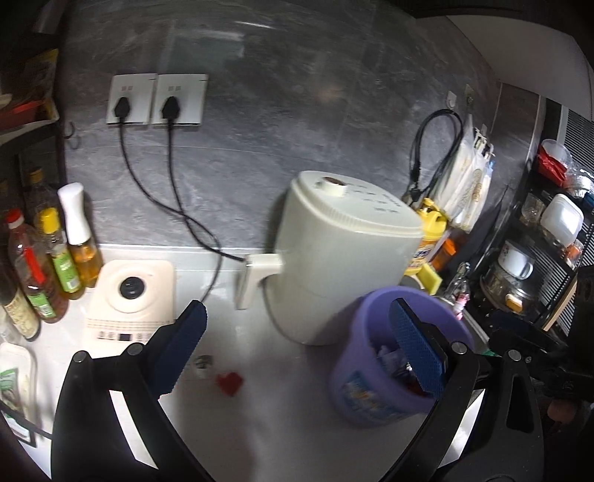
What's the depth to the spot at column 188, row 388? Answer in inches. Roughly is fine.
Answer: 10 inches
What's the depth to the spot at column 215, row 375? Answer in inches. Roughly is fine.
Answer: 11 inches
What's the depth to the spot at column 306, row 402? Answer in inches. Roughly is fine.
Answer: 11 inches
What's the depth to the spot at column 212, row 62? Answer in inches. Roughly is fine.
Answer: 10 inches
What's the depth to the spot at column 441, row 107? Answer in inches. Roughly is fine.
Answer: 17 inches
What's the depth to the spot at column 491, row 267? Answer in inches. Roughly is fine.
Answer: 21 inches
